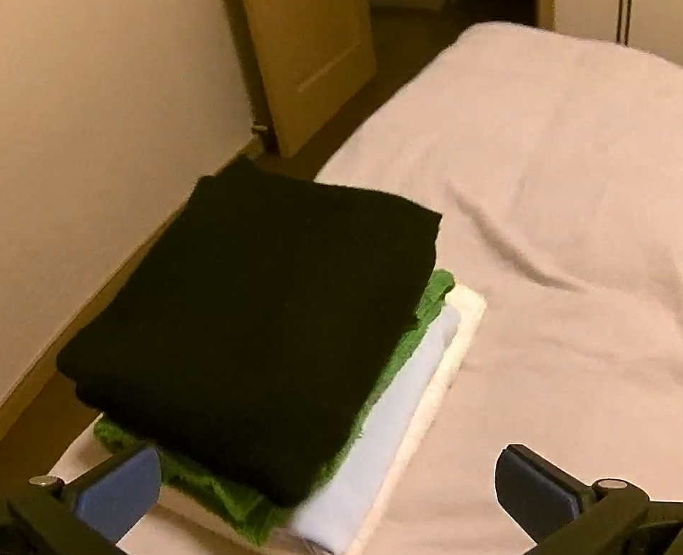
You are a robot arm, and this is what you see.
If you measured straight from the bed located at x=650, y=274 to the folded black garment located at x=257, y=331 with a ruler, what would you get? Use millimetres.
~491 mm
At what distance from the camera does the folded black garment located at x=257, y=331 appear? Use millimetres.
~372 mm
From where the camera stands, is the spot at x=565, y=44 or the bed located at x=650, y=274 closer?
the bed located at x=650, y=274
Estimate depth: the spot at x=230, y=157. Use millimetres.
~1812 mm
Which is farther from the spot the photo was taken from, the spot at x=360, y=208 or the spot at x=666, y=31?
the spot at x=666, y=31
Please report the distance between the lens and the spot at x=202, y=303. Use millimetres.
~389 mm
